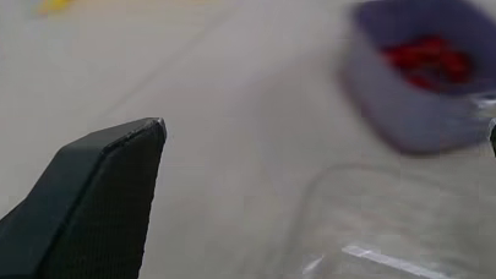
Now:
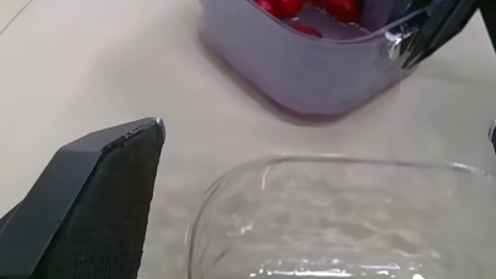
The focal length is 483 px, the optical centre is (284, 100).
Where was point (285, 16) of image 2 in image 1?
[408, 68]
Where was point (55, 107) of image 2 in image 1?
[224, 102]
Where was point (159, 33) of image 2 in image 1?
[305, 63]
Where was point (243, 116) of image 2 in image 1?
[354, 139]
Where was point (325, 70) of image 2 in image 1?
[423, 117]
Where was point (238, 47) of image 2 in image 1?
[362, 86]
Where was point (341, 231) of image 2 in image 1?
[408, 239]
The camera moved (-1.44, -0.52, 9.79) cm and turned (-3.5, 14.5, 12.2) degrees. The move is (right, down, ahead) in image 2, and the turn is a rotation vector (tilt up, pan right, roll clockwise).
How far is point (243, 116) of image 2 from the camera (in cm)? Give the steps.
In image 1: (354, 139)
Lens distortion: small
Corrected for the turn = (354, 139) rotated by (3.5, -14.5, -12.2) degrees = (235, 107)
Disparity in y = 107 − 116 = -9 px, too small to triangulate
Estimated depth ≈ 31.2 cm
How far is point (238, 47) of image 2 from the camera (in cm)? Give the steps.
In image 1: (362, 86)
Lens distortion: small
Corrected for the turn = (362, 86) rotated by (3.5, -14.5, -12.2) degrees = (232, 54)
Disparity in y = 54 − 47 = 7 px, too small to triangulate
Estimated depth ≈ 32.0 cm
